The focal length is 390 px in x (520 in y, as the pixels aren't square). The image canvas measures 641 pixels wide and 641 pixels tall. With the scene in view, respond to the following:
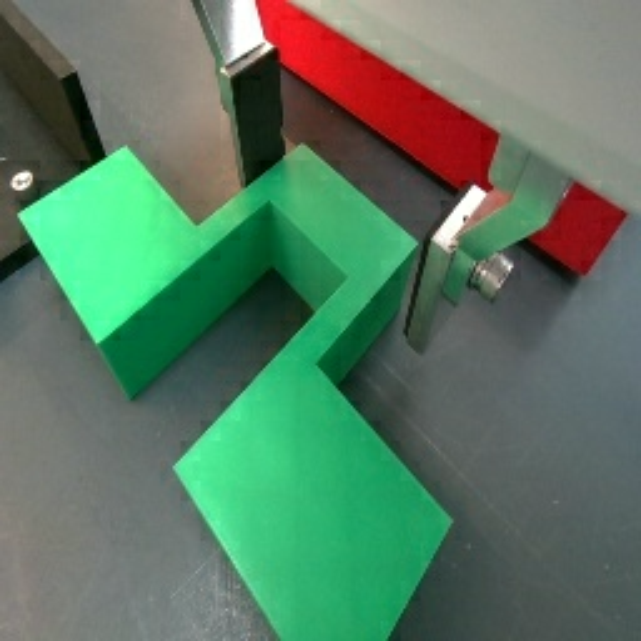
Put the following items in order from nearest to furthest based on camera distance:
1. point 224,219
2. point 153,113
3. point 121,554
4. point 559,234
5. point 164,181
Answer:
point 121,554, point 224,219, point 559,234, point 164,181, point 153,113

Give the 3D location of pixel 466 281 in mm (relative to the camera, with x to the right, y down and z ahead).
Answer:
(45, -8, 114)

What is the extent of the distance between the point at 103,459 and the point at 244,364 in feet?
0.18

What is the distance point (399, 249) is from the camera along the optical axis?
0.14 metres

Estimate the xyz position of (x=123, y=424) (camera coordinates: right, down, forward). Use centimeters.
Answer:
(-6.8, 2.8, 14.0)

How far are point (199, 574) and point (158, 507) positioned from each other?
0.071ft

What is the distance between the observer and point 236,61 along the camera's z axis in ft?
0.49

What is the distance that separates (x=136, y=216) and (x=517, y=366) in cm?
15.4

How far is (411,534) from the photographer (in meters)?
0.10

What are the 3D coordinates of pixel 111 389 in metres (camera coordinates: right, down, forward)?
(-0.076, 0.020, 0.146)

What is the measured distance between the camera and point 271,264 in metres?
0.17

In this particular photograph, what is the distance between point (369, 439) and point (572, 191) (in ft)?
0.40

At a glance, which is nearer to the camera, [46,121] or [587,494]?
[587,494]

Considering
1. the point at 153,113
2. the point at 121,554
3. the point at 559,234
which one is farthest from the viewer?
the point at 153,113

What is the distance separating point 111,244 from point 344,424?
9.4 centimetres

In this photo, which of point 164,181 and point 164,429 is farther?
point 164,181

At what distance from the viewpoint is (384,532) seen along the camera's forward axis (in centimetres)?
9.9

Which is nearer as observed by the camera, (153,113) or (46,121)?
(46,121)

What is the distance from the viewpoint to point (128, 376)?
0.14 metres

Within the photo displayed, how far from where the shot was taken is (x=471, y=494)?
13.3 cm

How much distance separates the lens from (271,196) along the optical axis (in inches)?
5.95

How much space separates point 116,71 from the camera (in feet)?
0.79
